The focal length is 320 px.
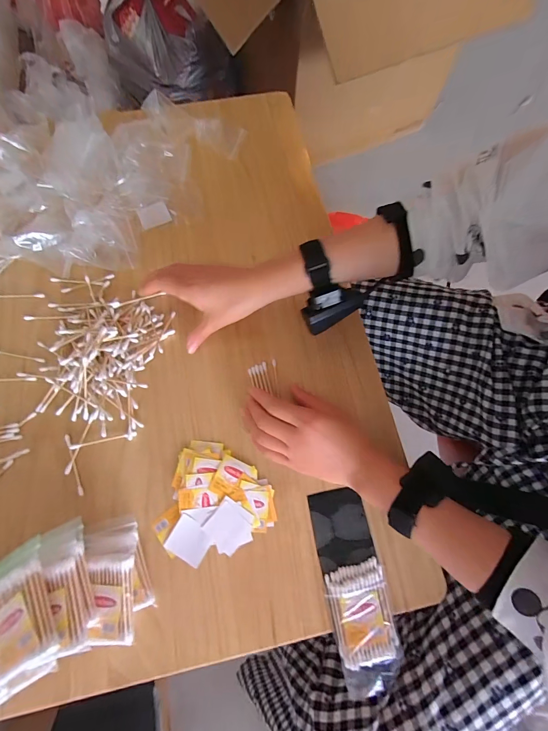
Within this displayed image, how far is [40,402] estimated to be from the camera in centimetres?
38.7

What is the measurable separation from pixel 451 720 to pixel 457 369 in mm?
356

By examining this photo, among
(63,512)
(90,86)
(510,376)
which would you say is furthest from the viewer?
(90,86)

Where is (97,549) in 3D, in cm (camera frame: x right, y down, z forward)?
(-17.9, 18.6, 32.5)

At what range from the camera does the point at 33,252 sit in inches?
17.25

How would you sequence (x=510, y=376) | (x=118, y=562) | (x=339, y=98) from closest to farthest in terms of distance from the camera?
(x=118, y=562), (x=510, y=376), (x=339, y=98)

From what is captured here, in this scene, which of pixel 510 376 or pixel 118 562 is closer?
pixel 118 562

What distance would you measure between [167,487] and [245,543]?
106 mm

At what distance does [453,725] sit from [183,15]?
1799 mm

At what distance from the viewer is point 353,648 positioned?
0.312 meters

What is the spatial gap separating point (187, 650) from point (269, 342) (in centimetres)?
33.3

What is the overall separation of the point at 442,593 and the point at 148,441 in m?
0.359

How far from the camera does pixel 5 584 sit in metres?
0.273

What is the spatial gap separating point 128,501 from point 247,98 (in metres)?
0.650

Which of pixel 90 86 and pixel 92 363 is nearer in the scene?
pixel 92 363

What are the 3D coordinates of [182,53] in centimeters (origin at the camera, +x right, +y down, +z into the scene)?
(-31.0, -104.9, 108.3)

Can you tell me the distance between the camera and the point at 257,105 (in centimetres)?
55.1

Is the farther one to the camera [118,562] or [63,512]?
[63,512]

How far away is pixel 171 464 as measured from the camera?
371 mm

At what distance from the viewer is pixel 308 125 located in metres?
1.134

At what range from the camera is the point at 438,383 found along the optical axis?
1.483 ft

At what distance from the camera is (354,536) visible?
1.155 ft

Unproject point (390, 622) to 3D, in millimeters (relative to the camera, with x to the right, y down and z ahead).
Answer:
(117, 258, 323)
